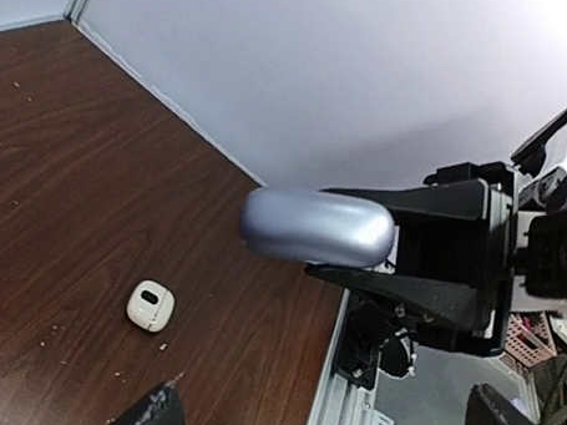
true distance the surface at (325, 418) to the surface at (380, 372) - 14.4cm
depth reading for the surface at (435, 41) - 58.0cm
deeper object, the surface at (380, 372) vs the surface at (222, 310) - the surface at (380, 372)
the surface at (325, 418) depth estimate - 46.2cm
